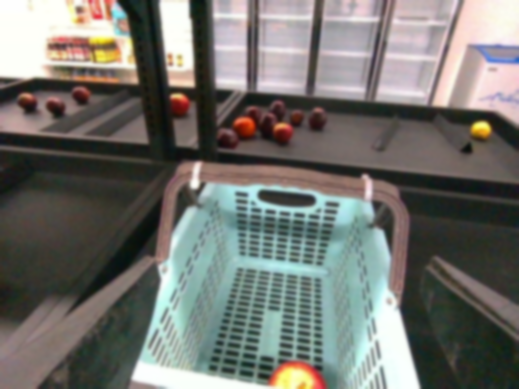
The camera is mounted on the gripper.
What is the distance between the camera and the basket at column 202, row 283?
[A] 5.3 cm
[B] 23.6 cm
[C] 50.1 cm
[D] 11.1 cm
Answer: [C]
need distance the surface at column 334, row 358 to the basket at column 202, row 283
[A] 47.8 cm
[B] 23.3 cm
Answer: [B]
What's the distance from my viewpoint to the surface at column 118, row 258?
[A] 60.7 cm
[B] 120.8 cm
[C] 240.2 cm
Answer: [A]
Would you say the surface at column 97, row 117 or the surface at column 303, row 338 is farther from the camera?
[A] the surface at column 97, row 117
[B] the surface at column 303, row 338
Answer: [A]
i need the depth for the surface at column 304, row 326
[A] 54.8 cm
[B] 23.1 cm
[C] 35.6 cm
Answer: [A]
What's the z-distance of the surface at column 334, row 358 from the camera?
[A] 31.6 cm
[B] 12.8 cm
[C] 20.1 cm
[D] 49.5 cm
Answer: [D]
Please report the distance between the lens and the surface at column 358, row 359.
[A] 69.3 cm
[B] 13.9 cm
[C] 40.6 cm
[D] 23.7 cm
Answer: [C]
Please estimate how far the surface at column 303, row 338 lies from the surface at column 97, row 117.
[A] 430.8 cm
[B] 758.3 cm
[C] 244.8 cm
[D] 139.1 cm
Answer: [D]
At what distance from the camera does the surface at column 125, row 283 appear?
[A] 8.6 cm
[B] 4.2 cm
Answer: [A]
